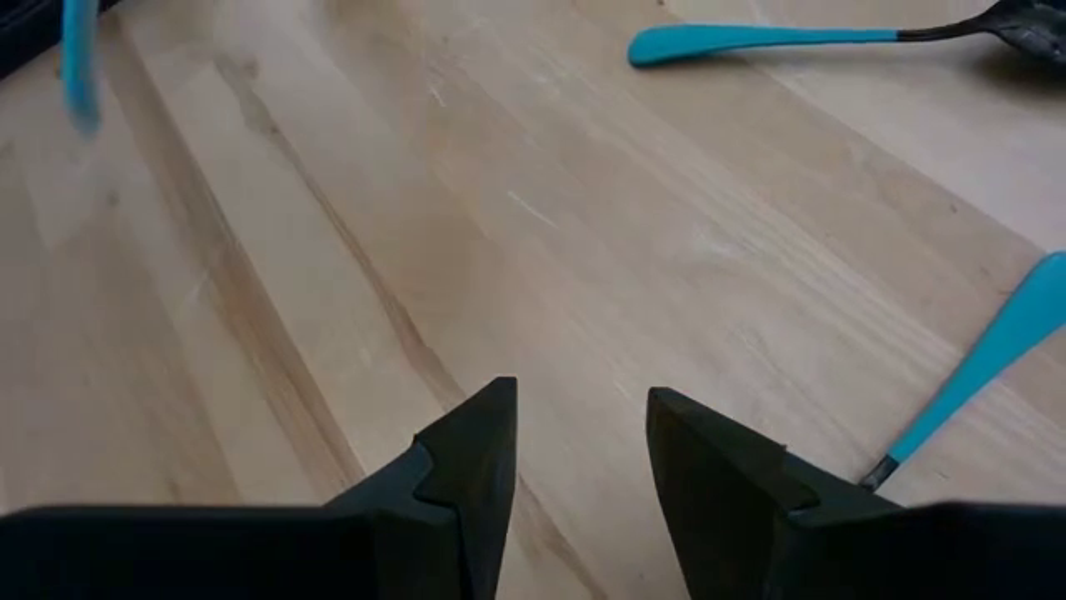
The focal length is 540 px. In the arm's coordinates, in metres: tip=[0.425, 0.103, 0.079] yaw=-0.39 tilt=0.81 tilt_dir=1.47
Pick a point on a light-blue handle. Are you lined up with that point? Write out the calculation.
Light-blue handle: pixel (672, 42)
Spot straight below the gripper: (639, 452)
Gap right in the picture ≈ 0.029 m
Gap up in the picture ≈ 0.180 m
Picture right, in the arm's axes = (cos(yaw), sin(yaw)) = (cos(-0.39), sin(-0.39)) = (0.925, -0.380)
Picture up, in the arm's axes = (-sin(yaw), cos(yaw)) = (0.380, 0.925)
Move = gap right × picture right + gap up × picture up = 0.029 × (0.925, -0.380) + 0.180 × (0.380, 0.925) = (0.095, 0.155) m
Target = tip + move = (0.425, 0.103) + (0.095, 0.155) = (0.520, 0.258) m
Length of the move = √(0.095² + 0.155²) = 0.182 m
Lined up (within 0.02 m)? 0.182 ≥ 0.02, so no
